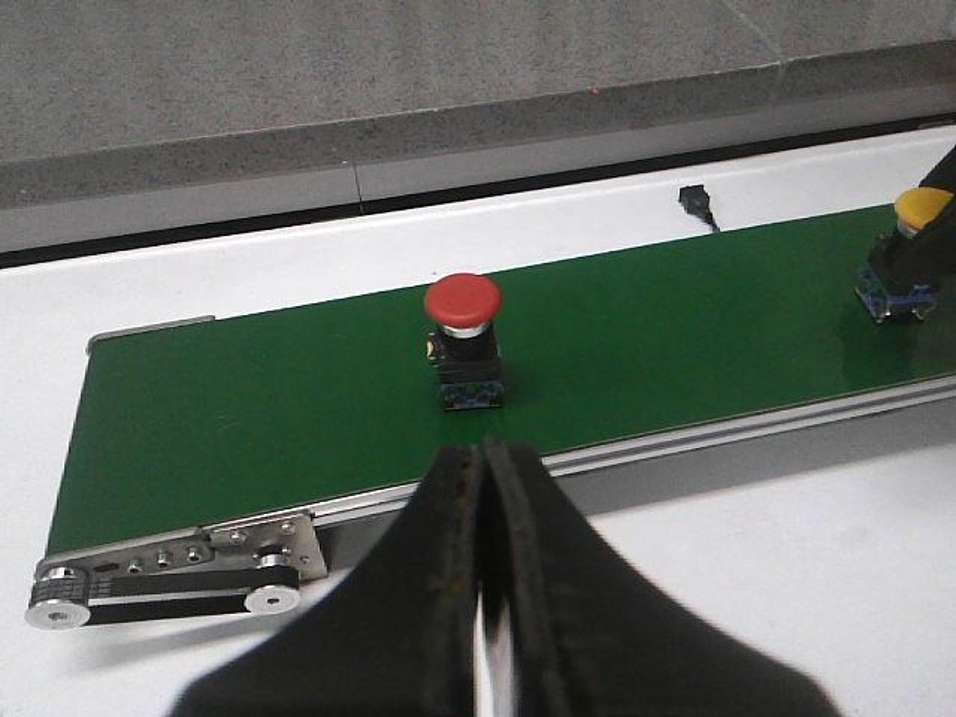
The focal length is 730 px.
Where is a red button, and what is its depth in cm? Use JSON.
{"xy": [459, 299], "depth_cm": 35.2}
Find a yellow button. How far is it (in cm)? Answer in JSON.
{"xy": [917, 208], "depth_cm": 38.0}
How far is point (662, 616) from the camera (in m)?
0.071
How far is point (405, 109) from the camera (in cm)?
58.5
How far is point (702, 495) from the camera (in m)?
0.442
